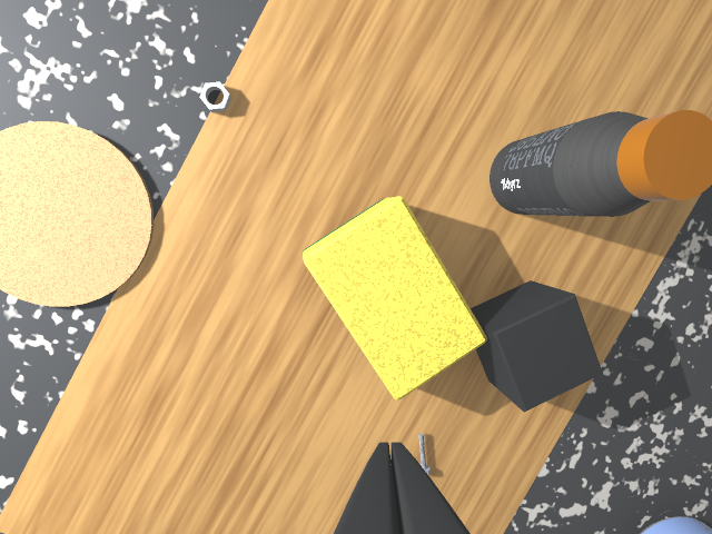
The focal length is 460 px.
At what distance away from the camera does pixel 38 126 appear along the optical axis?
8.81 inches

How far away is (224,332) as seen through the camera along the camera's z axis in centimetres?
25.2

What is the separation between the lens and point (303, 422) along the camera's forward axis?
26.5cm

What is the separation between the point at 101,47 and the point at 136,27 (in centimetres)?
2.0

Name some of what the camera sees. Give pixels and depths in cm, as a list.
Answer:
- nut (208, 90): 23.2 cm
- coaster (68, 215): 23.1 cm
- bottle (605, 165): 17.3 cm
- sponge (394, 295): 22.4 cm
- block (535, 344): 22.8 cm
- bolt (423, 454): 27.2 cm

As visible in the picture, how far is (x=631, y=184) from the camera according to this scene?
6.48 inches

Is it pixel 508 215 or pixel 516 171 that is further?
pixel 508 215

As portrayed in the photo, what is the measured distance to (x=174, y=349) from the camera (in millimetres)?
250

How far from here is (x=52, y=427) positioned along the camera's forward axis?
0.247 meters

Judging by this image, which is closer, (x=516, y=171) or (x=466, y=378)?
(x=516, y=171)

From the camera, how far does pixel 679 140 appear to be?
6.11 inches

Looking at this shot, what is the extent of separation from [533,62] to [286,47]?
0.136m

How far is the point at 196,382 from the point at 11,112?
0.536 ft

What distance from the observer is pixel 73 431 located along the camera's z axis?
0.814ft

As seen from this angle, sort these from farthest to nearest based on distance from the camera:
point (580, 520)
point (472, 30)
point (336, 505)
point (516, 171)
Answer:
1. point (580, 520)
2. point (336, 505)
3. point (472, 30)
4. point (516, 171)

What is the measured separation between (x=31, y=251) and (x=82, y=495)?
0.136 meters

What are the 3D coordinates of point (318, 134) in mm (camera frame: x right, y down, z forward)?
(-20, -71, 246)

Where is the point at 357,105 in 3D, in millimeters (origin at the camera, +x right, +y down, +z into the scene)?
(1, -87, 247)
